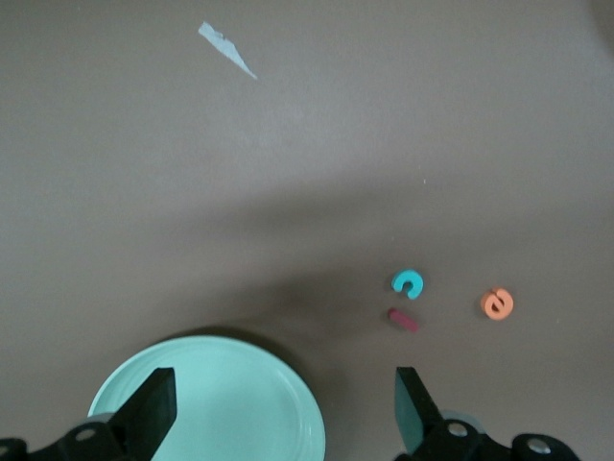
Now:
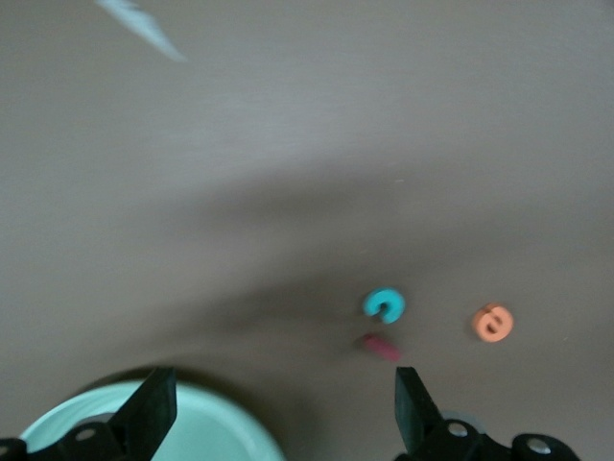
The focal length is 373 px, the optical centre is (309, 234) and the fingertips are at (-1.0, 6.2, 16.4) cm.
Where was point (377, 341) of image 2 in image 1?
[399, 315]
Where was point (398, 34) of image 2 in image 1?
[429, 63]
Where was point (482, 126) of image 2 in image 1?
[493, 140]
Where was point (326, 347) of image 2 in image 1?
[358, 317]
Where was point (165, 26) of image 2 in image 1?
[243, 51]
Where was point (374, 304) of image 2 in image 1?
[399, 283]
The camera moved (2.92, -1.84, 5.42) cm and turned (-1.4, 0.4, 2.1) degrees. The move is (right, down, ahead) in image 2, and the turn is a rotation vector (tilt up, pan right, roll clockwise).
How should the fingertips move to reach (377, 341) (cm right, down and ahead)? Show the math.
Same point in image 1: (399, 315)
Lens distortion: small
Without the rotation = (399, 315) rotated by (1.4, -0.4, -2.1) degrees = (399, 302)
Parallax in y = 302 - 341 = -39 px
Pixels from centre = 302 - 234 = 68 px
Depth = (focal length · move down - pixels from centre · move ahead) / parallax = (373 · (-1.84) - 68 · 5.42) / (-39) = (-686.32 - 368.56) / (-39) = -1054.88 / (-39) = 27.0 cm
Right of the camera = (x - centre x) · depth / focal length = (377 - 309) · 27.0 / 373 = 4.9 cm
Down from the camera = (y - centre y) · depth / focal length = (341 - 234) · 27.0 / 373 = 7.7 cm
From the fingertips = (right, down, depth) - fingertips = (4.9, 7.7, 27.0) - (-1.0, 6.2, 16.4) = (5.9, 1.5, 10.6) cm
Between the fingers? no
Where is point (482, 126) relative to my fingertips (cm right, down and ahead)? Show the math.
Same point in image 1: (493, 140)
Lens distortion: small
Without the rotation = (493, 140) rotated by (1.4, -0.4, -2.1) degrees = (487, 124)
Parallax in x = 487 - 482 = 5 px, too small to triangulate
Estimated depth ≈ 24.4 cm
Right of the camera ≈ 11.4 cm
Down from the camera ≈ -7.2 cm
From the fingertips = (right, down, depth) - fingertips = (11.4, -7.2, 24.4) - (-1.0, 6.2, 16.4) = (12.4, -13.4, 8.0) cm
Between the fingers? no
